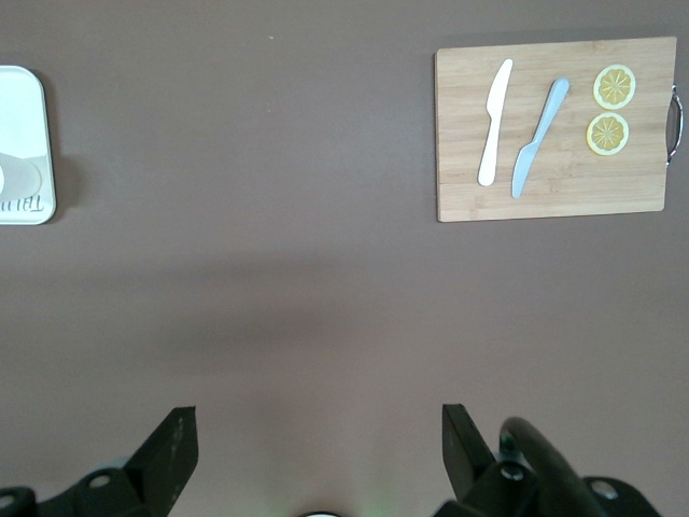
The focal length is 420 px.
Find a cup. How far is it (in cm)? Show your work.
Location: (19, 177)
Edges: (20, 158), (20, 198)
Size in pixels = 198 - 158 = 40 px
True size ≈ 5.8 cm
Distance from the camera = focal length * true size / size in pixels = 420 * 5.8 / 40 = 60.9 cm
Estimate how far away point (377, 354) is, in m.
0.65
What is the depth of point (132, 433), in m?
0.67
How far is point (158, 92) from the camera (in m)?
0.59
